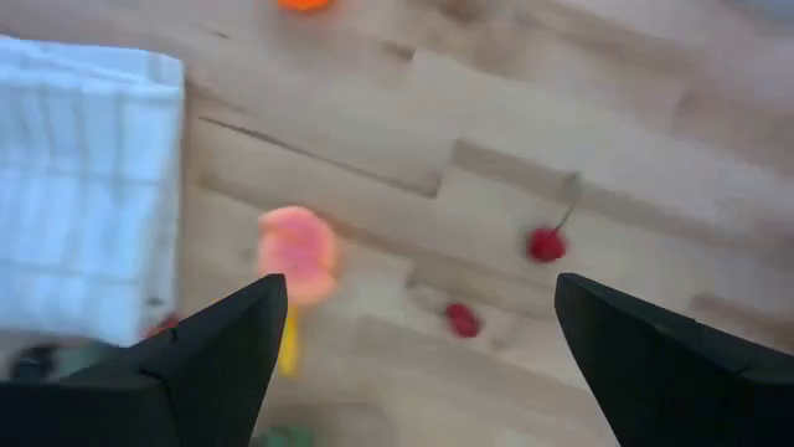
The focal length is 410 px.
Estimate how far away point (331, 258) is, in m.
0.247
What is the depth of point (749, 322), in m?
0.269
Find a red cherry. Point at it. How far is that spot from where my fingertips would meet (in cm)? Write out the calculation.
Where the fingertips would meet: at (434, 290), depth ≈ 10.9 cm
Red cherry: at (464, 322), depth ≈ 25.9 cm
Ahead = object depth − fingertip depth = 25.9 − 10.9 = 15.0 cm
Right of the fingertips ≈ 3.4 cm
Down from the fingertips ≈ 4.6 cm
Total distance = √(ahead² + right² + down²) = √(15.0² + 3.4² + 4.6²) = 16.1 cm
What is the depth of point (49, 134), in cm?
24.3
